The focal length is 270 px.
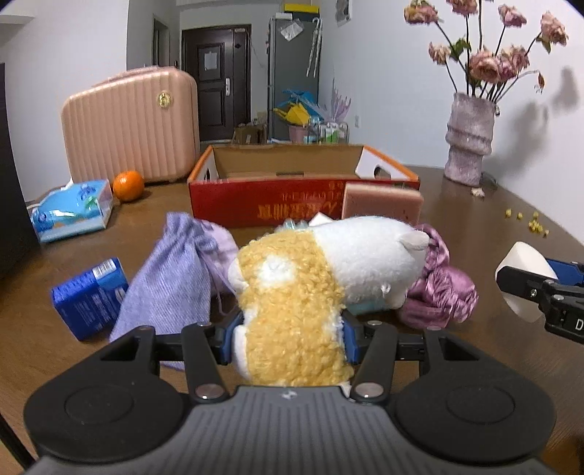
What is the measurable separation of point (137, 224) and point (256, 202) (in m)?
0.20

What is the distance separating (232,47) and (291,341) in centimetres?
497.9

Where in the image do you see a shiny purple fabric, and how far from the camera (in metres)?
(441, 289), 0.210 metres

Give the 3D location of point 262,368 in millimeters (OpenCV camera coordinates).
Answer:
(-11, 50, 102)

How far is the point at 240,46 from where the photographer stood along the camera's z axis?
12.019 feet

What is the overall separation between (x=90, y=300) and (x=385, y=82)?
66.91 inches

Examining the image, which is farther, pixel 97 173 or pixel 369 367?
pixel 97 173

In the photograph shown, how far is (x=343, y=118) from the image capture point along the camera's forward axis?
6.850ft

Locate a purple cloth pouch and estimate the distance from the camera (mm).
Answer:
[171, 281], 196 mm

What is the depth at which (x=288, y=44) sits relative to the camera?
238.4cm

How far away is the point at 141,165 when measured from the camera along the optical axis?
19.00 inches

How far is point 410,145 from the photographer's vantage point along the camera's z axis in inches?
47.70

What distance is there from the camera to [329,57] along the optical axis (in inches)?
88.18

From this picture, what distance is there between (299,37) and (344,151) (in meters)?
2.74

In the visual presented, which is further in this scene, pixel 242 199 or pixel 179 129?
pixel 179 129

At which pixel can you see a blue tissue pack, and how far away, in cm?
(71, 210), 32.1 cm

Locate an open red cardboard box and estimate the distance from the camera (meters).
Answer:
(262, 202), 0.350 meters

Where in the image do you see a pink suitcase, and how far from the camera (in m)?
(131, 121), 0.429 m

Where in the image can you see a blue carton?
[89, 298]

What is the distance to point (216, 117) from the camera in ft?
14.04

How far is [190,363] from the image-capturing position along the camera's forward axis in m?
0.07

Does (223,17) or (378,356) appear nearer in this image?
(378,356)

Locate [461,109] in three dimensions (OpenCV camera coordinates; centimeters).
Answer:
(42.9, -33.9, 52.8)
